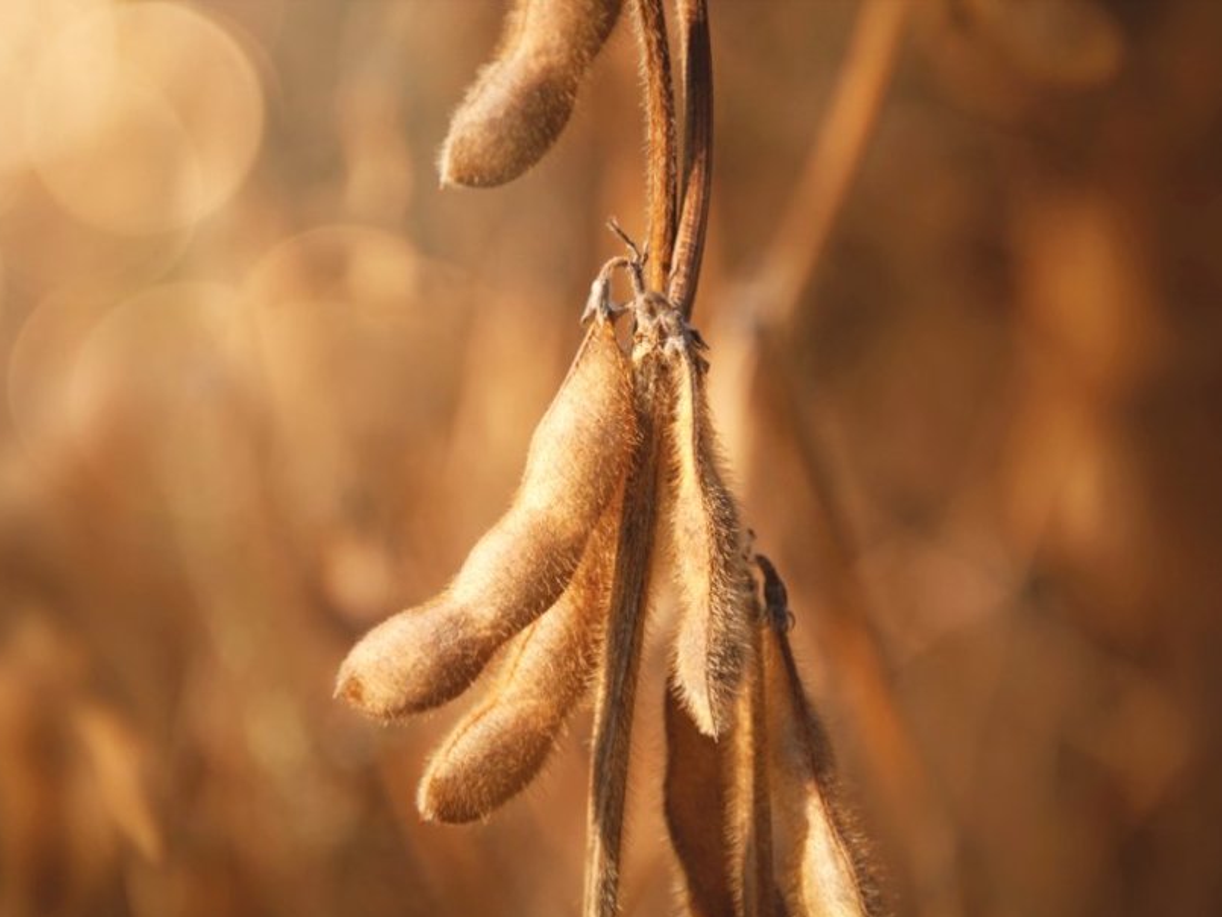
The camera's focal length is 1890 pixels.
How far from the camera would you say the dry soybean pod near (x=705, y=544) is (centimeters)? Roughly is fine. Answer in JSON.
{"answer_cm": 19}
